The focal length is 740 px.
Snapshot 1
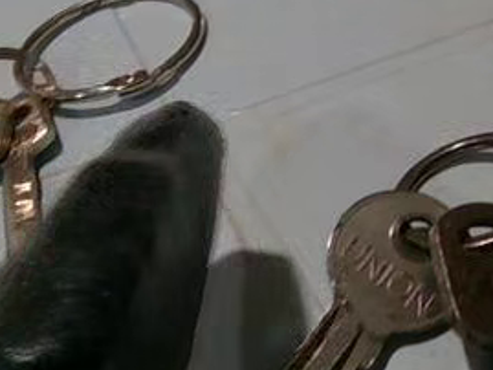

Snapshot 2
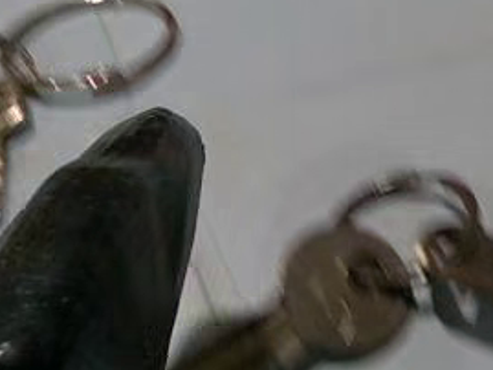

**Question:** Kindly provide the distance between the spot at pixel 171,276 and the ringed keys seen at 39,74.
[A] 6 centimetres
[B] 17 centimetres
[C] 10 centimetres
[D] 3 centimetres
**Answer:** [C]

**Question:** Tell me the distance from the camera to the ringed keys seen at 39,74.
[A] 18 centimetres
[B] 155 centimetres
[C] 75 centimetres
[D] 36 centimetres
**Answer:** [A]

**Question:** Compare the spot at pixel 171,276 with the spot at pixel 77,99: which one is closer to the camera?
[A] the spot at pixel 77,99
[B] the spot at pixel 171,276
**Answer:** [B]

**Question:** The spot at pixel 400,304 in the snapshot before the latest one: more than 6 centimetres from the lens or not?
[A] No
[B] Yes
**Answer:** [B]

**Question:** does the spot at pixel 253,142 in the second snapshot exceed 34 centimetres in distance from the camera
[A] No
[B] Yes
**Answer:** [A]

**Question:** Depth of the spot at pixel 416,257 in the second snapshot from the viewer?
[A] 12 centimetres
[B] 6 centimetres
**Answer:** [A]

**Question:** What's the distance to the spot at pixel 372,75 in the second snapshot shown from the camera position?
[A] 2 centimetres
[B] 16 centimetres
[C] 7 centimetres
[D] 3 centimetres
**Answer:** [B]

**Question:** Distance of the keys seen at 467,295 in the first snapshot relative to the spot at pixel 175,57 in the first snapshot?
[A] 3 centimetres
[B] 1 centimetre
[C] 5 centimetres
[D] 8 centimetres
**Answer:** [D]

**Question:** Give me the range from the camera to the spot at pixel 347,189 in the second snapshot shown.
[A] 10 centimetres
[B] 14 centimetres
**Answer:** [B]

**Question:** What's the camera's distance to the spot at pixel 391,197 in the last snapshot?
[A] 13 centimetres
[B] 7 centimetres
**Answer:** [A]

